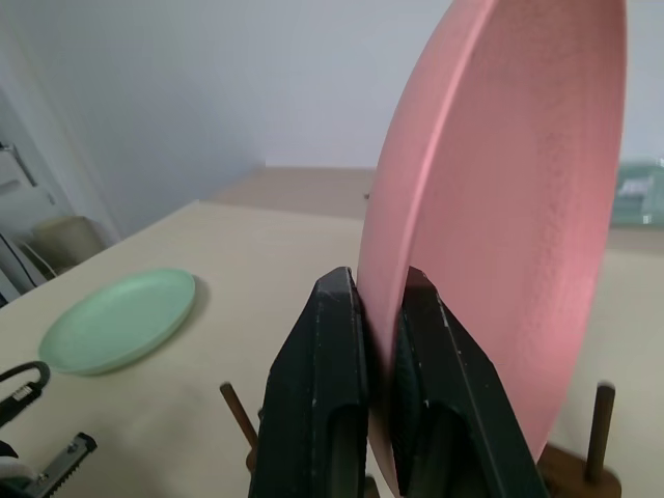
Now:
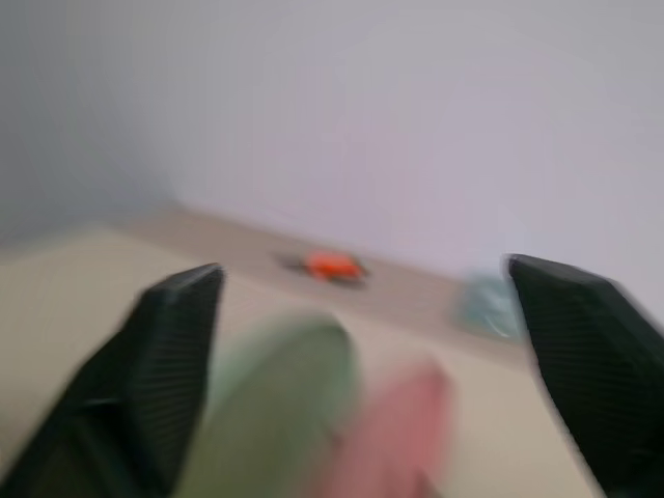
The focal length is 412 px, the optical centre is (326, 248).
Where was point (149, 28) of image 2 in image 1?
out of view
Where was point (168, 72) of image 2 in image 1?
[199, 20]
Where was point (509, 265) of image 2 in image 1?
on the gripper
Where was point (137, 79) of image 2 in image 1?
[173, 38]
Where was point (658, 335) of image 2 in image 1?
on the gripper
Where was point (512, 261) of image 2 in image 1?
on the gripper
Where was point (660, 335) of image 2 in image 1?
on the gripper
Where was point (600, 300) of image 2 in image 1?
on the gripper
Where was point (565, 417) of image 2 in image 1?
on the gripper
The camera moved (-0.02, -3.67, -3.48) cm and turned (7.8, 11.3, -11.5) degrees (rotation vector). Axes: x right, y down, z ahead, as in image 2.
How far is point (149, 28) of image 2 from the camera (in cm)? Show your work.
Same point in image 1: out of view, so can't triangulate
Estimated depth ~ 84.2 cm
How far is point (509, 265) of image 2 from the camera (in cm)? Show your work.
Same point in image 1: it moves with the camera, so can't triangulate
Estimated depth ~ 10.1 cm
